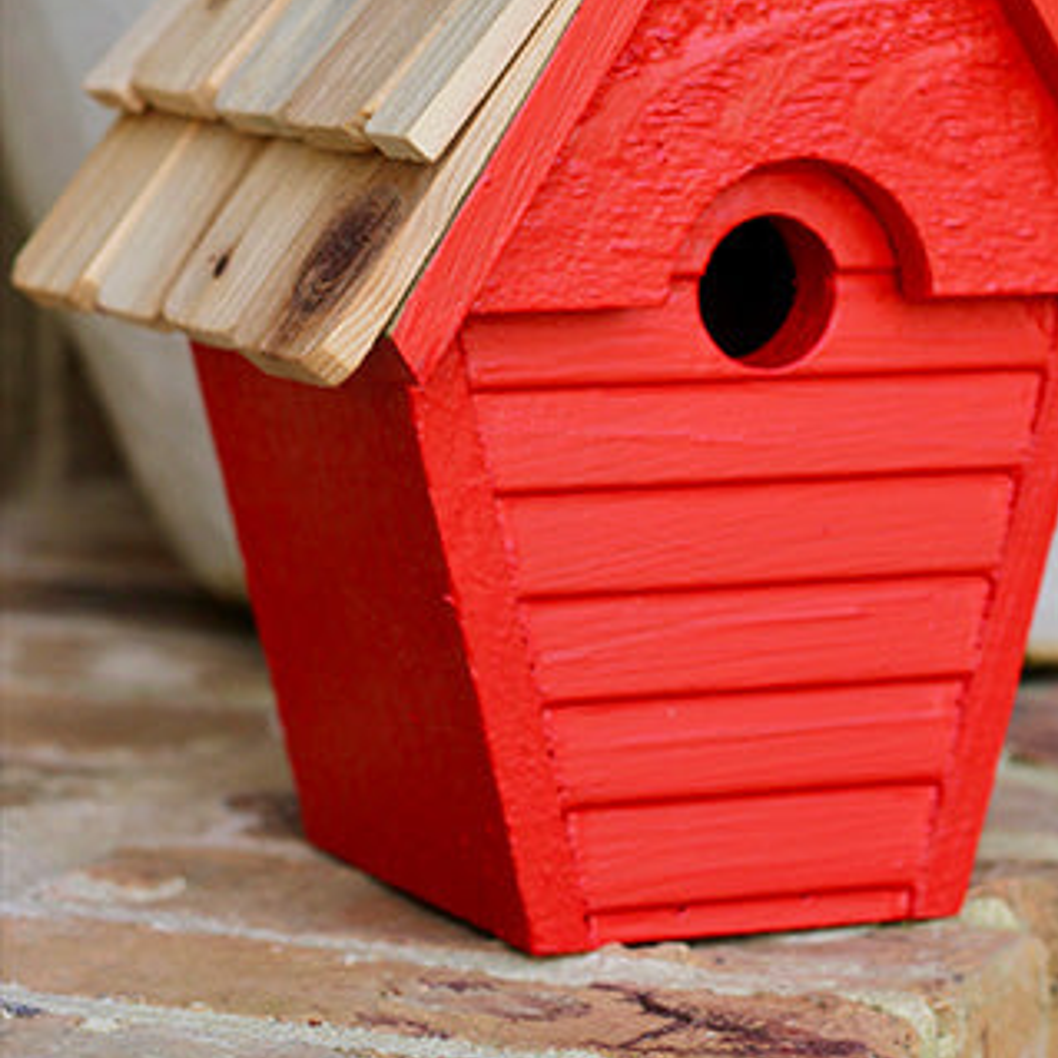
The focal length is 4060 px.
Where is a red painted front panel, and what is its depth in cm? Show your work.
Location: (761, 588)
Opposite edges: (721, 926), (800, 177)
Size in the image = √((800 - 721)² + (926 - 177)²) = 753 px
Real size ≈ 14.7 cm
Depth = focal length · real size / size in the image = 4060 · 14.7 / 753 = 79.3 cm
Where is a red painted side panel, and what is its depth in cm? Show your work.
Location: (363, 631)
Opposite edges: (276, 379), (456, 910)
Size in the image = √((456 - 276)² + (910 - 379)²) = 561 px
Real size ≈ 11.2 cm
Depth = focal length · real size / size in the image = 4060 · 11.2 / 561 = 81.1 cm
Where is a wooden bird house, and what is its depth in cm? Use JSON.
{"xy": [658, 243], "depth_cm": 76.3}
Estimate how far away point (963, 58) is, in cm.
78.4
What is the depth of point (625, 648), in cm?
78.2
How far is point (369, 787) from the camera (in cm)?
82.6
